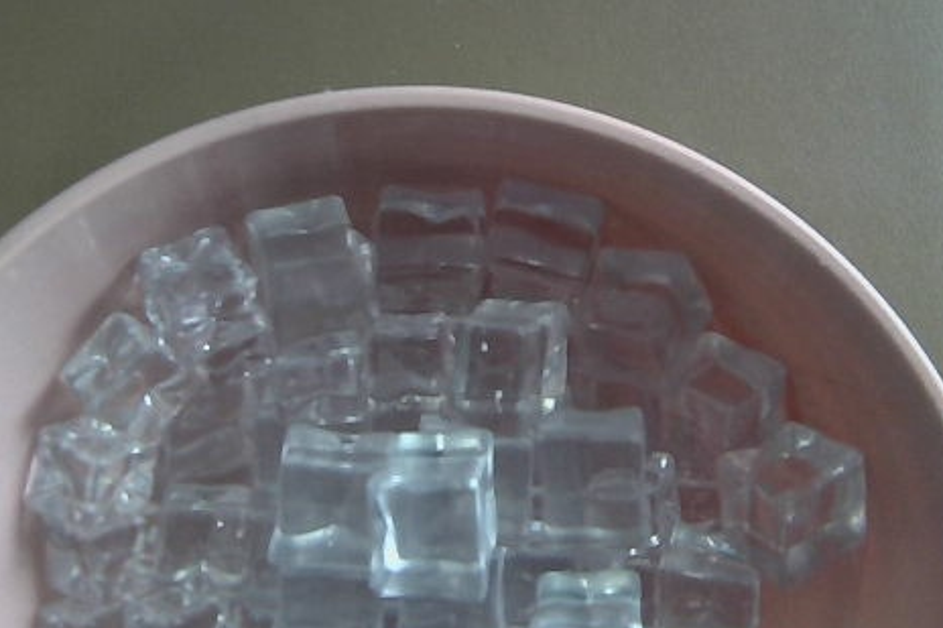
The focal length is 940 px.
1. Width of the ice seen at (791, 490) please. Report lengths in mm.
I'd put it at 31 millimeters.
